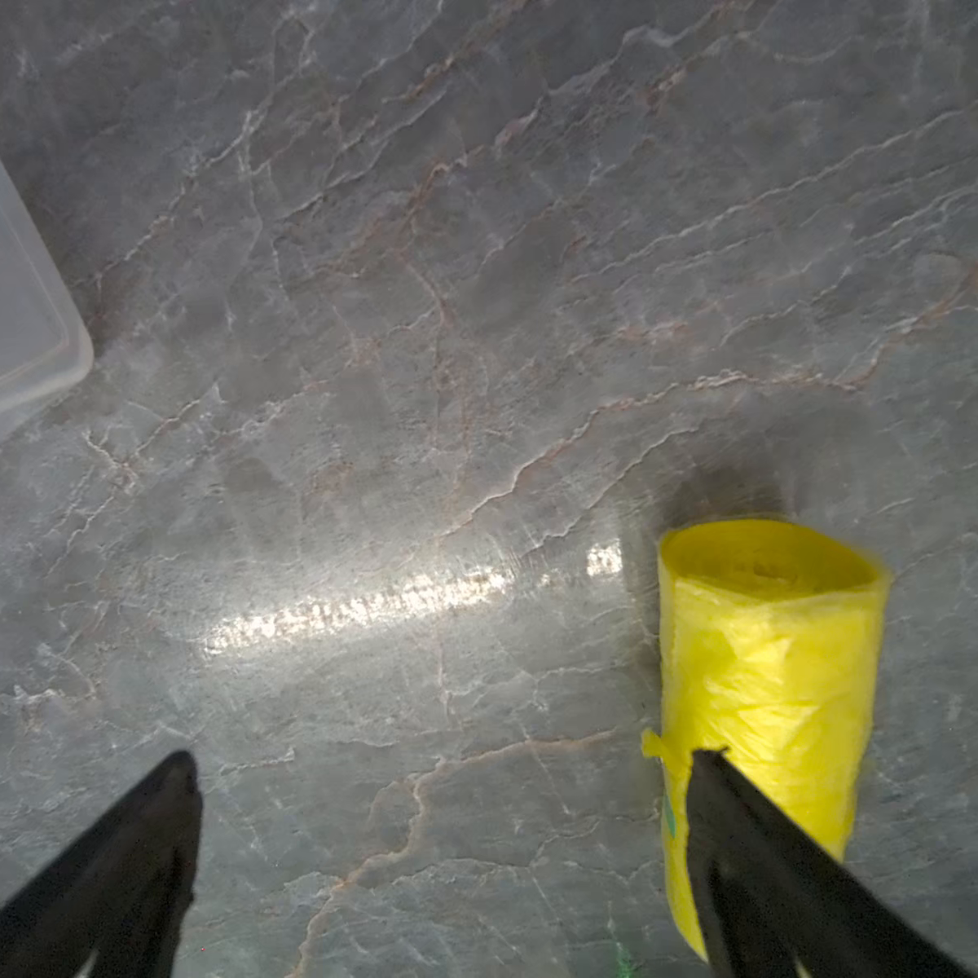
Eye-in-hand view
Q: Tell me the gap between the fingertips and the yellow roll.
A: Something like 87 millimetres.
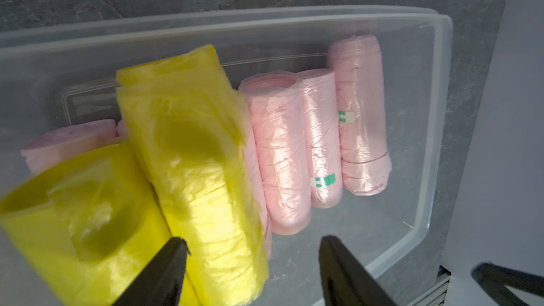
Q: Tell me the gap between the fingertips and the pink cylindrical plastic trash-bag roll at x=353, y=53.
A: Something like 176 millimetres.
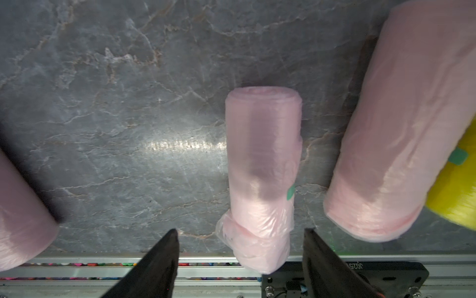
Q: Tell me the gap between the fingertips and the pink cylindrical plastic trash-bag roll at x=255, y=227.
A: Something like 26 millimetres.
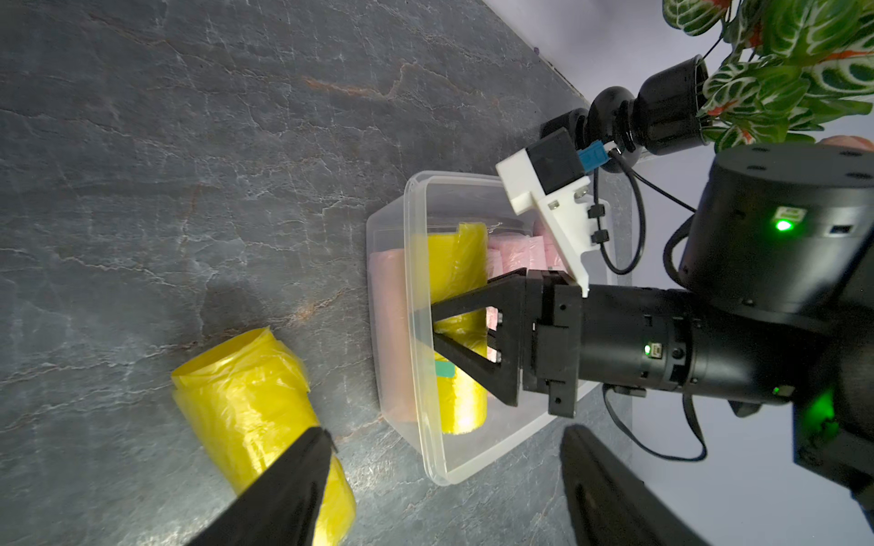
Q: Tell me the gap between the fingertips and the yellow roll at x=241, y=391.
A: Something like 128 millimetres.
